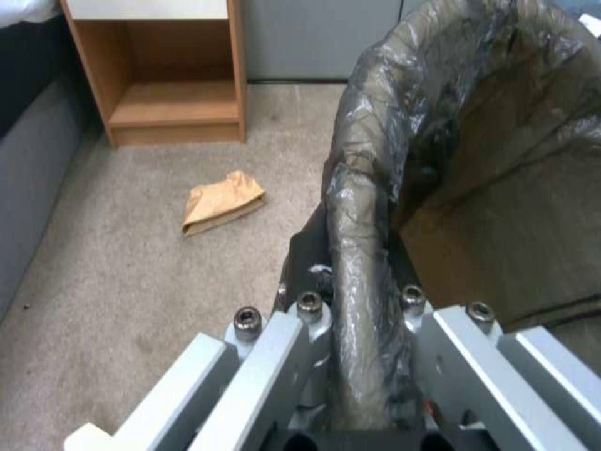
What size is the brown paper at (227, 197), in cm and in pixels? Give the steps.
Real size ≈ 17.8 cm
Edge pixels: (185, 215), (259, 185)
Apparent size = √((259 − 185)² + (215 − 185)²) = 80 px
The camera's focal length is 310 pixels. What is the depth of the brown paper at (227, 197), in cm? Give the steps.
Depth = focal length × real size / apparent size = 310 × 17.8 / 80 = 69.0 cm
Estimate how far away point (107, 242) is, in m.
0.69
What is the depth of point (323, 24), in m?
1.04
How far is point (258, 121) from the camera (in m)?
0.99
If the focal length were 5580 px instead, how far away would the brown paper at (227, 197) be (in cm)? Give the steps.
Depth = focal length × real size / apparent size = 5580 × 17.8 / 80 = 1241.5 cm
